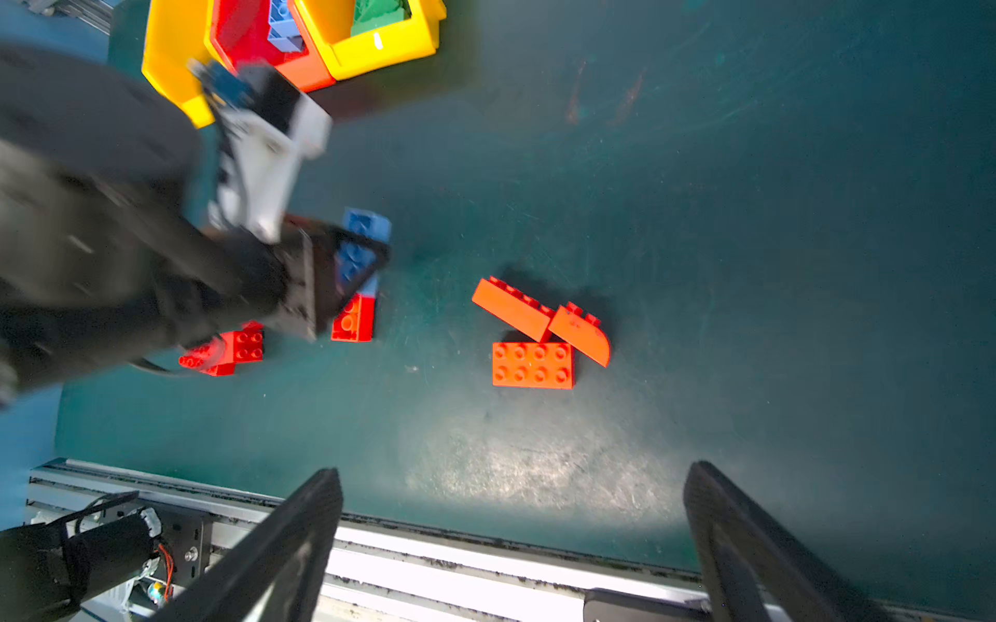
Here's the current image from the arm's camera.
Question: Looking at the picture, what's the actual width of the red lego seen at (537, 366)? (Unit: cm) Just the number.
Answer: 3.1

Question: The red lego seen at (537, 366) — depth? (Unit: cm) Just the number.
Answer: 26.7

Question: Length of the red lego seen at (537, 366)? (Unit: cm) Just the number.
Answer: 6.2

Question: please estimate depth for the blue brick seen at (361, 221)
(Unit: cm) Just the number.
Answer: 29.9

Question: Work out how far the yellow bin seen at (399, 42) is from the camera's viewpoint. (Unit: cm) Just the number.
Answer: 32.9

